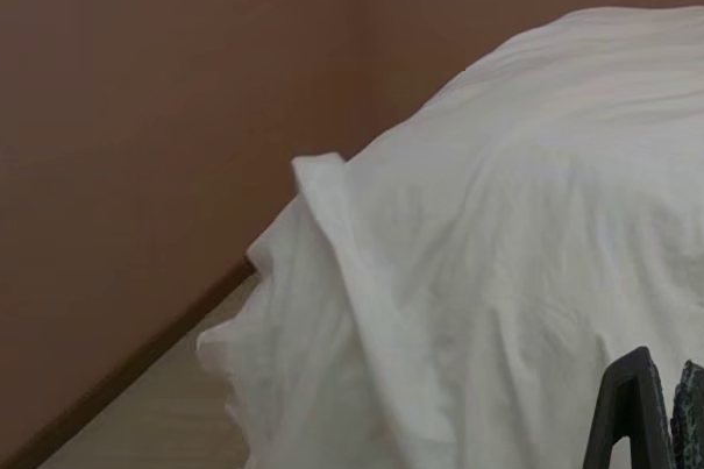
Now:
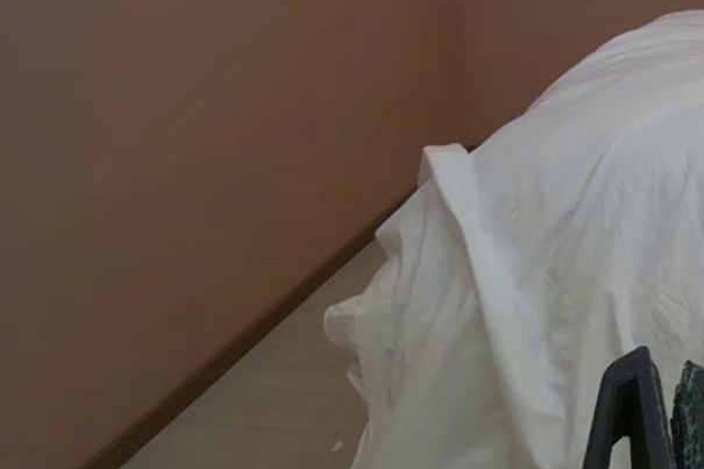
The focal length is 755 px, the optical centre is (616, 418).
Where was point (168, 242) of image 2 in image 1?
[34, 263]
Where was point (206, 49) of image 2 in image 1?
[69, 53]
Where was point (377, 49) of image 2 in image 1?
[272, 51]
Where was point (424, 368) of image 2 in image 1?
[301, 396]
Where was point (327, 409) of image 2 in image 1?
[224, 434]
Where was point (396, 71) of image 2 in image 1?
[294, 74]
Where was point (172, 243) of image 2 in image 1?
[40, 265]
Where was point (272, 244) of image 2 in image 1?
[161, 261]
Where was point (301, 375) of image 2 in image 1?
[196, 399]
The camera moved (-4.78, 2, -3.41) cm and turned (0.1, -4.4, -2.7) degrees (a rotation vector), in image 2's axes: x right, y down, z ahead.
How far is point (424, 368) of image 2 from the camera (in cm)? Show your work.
Same point in image 1: (301, 396)
Lens distortion: small
Corrected for the turn = (301, 396) rotated by (-0.1, 4.4, 2.7) degrees = (368, 385)
Shift in x = 368 - 424 = -56 px
Pixels from centre = 368 - 616 = -248 px
Depth = (focal length · move right - pixels from centre · move ahead) / shift = (755 · (-4.78) - (-248) · (-3.41)) / (-56) = (-3608.9 - 845.68) / (-56) = -4454.58 / (-56) = 79.5 cm
